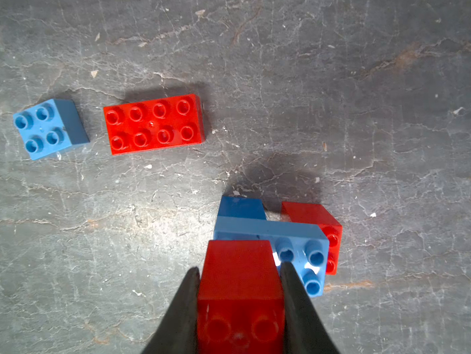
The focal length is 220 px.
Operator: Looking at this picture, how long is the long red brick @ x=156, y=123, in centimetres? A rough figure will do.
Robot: 7
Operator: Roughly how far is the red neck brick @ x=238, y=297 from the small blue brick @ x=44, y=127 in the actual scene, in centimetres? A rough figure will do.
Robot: 17
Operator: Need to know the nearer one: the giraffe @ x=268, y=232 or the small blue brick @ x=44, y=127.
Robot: giraffe
